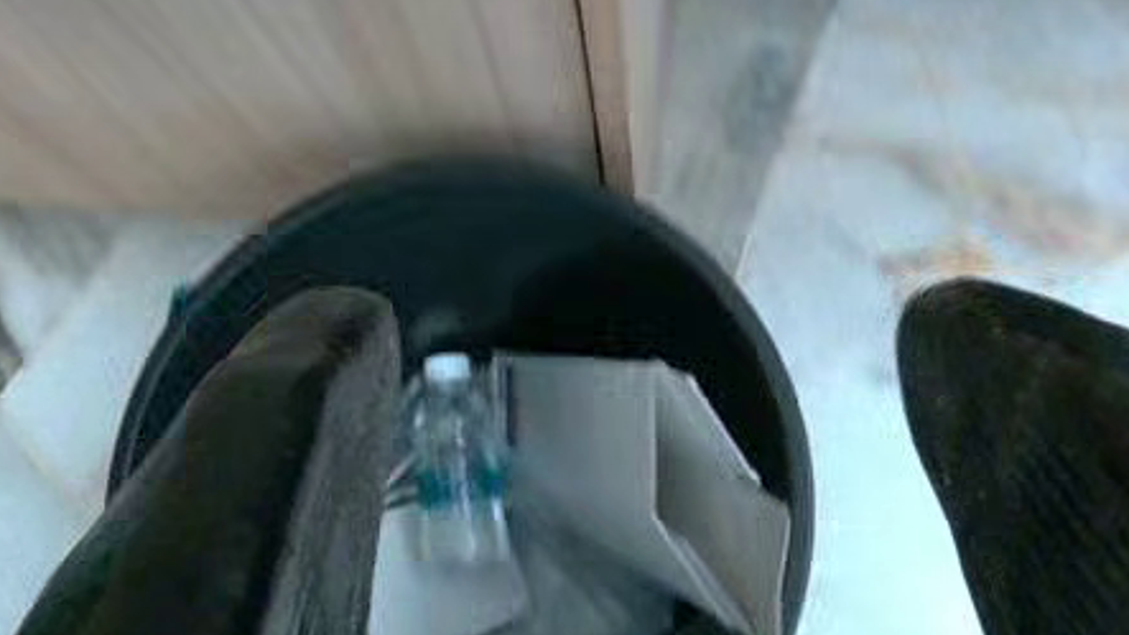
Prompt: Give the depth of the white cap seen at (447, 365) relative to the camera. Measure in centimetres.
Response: 63.2

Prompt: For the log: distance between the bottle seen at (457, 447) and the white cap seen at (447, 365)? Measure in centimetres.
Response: 5.0

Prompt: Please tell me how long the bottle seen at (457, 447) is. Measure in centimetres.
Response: 12.6

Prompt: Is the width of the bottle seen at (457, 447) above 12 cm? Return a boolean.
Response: False

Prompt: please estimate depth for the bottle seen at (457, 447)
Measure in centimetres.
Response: 62.0

